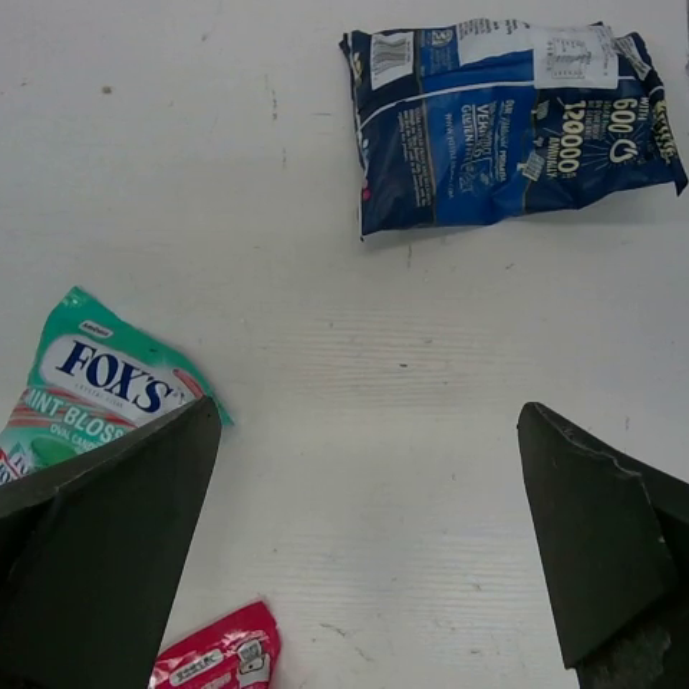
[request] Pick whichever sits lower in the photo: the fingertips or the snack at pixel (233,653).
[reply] The snack at pixel (233,653) is lower in the photo.
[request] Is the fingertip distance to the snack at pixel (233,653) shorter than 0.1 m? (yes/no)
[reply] No
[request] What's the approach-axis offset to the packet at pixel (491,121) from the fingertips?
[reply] Approximately 22.1 cm.
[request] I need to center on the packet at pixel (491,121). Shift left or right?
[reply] For the packet at pixel (491,121), it's right.
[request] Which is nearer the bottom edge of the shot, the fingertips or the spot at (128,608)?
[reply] The spot at (128,608) is nearer the bottom of the shot than the fingertips.
